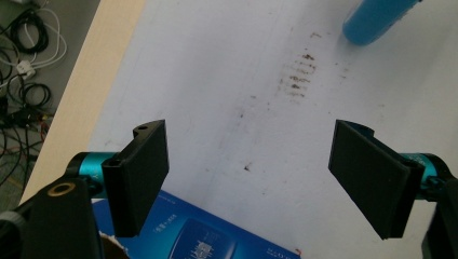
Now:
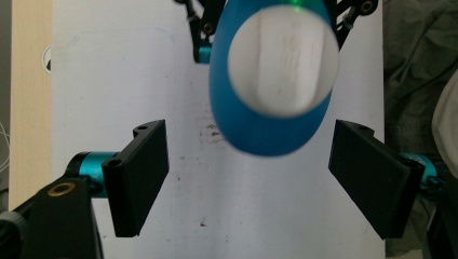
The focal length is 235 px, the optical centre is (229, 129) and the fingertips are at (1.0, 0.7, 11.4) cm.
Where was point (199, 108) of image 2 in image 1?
[289, 57]
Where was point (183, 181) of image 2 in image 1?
[244, 120]
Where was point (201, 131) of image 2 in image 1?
[282, 78]
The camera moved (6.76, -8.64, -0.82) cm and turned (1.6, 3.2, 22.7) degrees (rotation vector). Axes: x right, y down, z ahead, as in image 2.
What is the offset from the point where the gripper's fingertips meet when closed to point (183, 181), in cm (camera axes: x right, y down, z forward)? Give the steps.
Match in image 1: (244, 120)
Lens distortion: small
Corrected for the turn = (244, 120) rotated by (-1.6, -3.2, -22.7) degrees = (228, 124)
Disparity in y = 124 − 181 = -57 px
Pixels from centre = 124 − 129 = -5 px
Depth = (focal length × move down − pixels from centre × move ahead) / disparity = (235 × (-8.64) − (-5) × (-0.82)) / (-57) = (-2030.4 − 4.1) / (-57) = -2034.5 / (-57) = 35.7 cm
Right of the camera = (x − centre x) × depth / focal length = (183 − 229) × 35.7 / 235 = -7.0 cm
Down from the camera = (y − centre y) × depth / focal length = (181 − 129) × 35.7 / 235 = 7.9 cm
From the fingertips = (right, down, depth) − fingertips = (-7.0, 7.9, 35.7) − (1.0, 0.7, 11.4) = (-8.0, 7.2, 24.3) cm
Between the fingers? no
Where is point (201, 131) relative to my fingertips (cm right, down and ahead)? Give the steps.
Match in image 1: (282, 78)
Lens distortion: small
Corrected for the turn = (282, 78) rotated by (-1.6, -3.2, -22.7) degrees = (246, 71)
Disparity in y = 71 − 131 = -60 px
Pixels from centre = 71 − 129 = -58 px
Depth = (focal length × move down − pixels from centre × move ahead) / disparity = (235 × (-8.64) − (-58) × (-0.82)) / (-60) = (-2030.4 − 47.56) / (-60) = -2077.96 / (-60) = 34.6 cm
Right of the camera = (x − centre x) × depth / focal length = (201 − 229) × 34.6 / 235 = -4.1 cm
Down from the camera = (y − centre y) × depth / focal length = (131 − 129) × 34.6 / 235 = 0.3 cm
From the fingertips = (right, down, depth) − fingertips = (-4.1, 0.3, 34.6) − (1.0, 0.7, 11.4) = (-5.1, -0.4, 23.2) cm
Between the fingers? no
